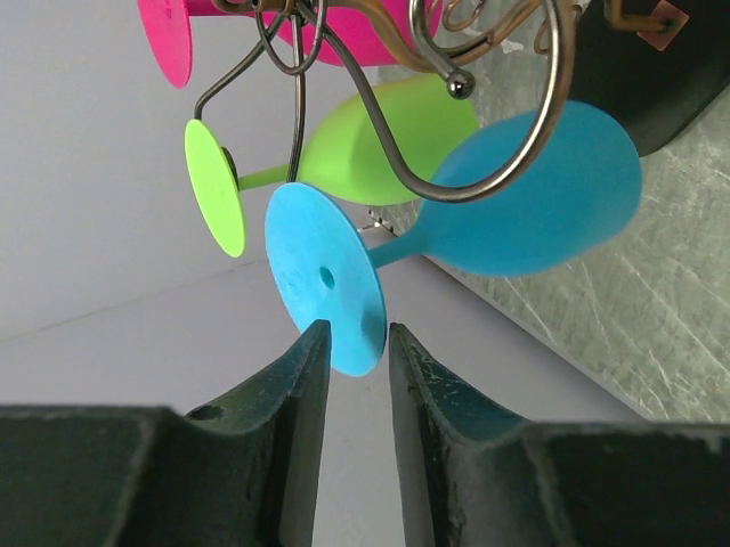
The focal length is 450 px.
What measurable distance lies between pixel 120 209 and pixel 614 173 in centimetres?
49.2

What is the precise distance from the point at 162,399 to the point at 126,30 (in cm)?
36.4

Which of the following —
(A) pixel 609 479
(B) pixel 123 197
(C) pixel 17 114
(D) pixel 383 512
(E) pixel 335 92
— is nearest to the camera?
(A) pixel 609 479

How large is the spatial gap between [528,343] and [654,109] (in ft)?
0.982

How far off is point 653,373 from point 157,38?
1.573ft

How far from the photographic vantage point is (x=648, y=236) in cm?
38.5

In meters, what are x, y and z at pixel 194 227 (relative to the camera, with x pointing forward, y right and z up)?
(0.568, -0.216, 0.063)

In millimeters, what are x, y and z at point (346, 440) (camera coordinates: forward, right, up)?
(427, -17, -157)

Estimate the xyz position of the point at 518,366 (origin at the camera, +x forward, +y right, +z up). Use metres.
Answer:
(0.520, 0.180, -0.105)

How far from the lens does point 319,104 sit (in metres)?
0.588

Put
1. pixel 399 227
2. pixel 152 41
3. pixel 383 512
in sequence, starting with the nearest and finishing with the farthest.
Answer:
pixel 152 41 < pixel 383 512 < pixel 399 227

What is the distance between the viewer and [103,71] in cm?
42.9

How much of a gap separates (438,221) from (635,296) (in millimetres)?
318

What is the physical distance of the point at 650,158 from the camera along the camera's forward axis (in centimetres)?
36.6

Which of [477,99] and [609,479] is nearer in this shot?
[609,479]

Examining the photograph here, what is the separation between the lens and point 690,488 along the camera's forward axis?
0.115ft

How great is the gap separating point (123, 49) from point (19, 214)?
196 millimetres

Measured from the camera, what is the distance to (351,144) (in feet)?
0.867

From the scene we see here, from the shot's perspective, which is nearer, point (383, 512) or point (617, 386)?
point (383, 512)

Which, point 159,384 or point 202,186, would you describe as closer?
point 202,186

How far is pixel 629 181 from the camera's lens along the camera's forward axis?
0.217 m

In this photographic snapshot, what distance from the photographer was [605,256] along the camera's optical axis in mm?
423

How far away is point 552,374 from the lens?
51.3 centimetres
